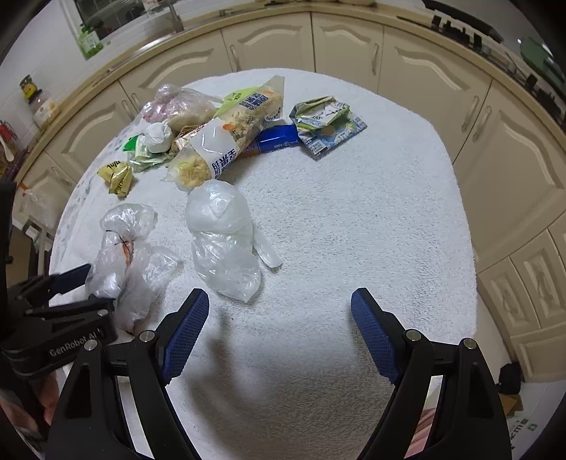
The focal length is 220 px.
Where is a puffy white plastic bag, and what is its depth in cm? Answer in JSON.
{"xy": [217, 213], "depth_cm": 12.8}
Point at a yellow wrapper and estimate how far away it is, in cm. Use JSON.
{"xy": [119, 174], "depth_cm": 20.0}
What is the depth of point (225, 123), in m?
0.163
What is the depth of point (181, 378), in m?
0.118
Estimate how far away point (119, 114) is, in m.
0.618
